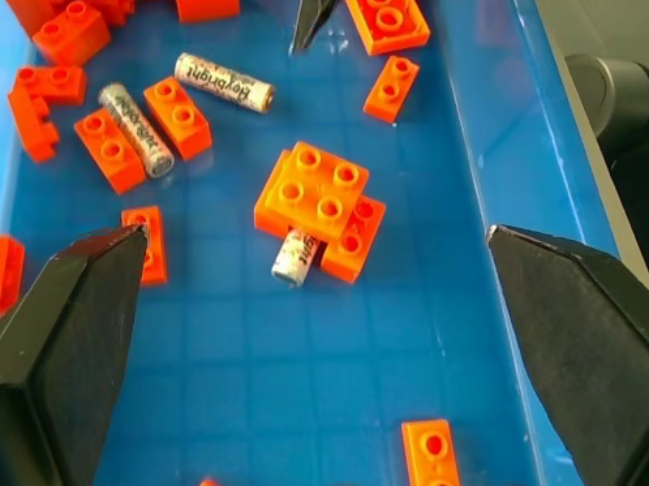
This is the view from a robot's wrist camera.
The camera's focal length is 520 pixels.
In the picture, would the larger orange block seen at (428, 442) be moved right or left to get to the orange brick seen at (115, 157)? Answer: left
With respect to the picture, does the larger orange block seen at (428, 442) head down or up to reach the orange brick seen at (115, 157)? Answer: up
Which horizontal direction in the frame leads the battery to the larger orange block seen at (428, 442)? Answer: right
